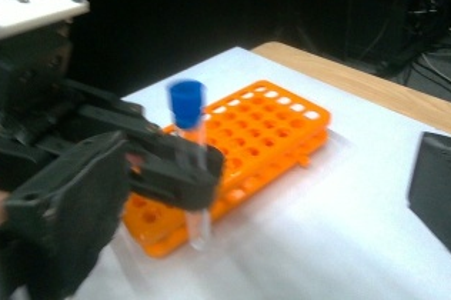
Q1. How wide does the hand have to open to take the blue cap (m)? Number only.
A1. 0.014

